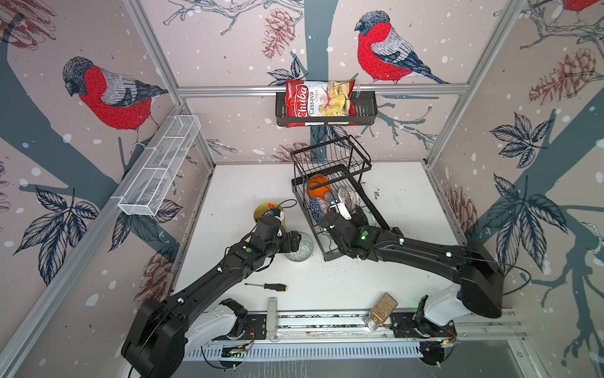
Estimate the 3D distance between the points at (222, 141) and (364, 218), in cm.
82.9
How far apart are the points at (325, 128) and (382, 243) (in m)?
0.728
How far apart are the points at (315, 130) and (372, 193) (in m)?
0.416
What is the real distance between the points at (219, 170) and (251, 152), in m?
0.196
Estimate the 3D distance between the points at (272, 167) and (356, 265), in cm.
67.4
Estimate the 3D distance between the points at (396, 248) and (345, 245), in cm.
13.0
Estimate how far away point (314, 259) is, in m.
0.897
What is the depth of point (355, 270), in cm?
87.4
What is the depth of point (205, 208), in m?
1.067
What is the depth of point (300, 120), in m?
0.906
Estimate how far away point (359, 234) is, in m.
0.606
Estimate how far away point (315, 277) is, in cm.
85.3
